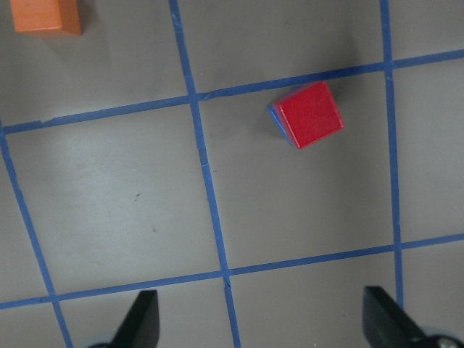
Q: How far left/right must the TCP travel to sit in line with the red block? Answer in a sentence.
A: It's 0.058 m right.
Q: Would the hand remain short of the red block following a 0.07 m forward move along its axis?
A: yes
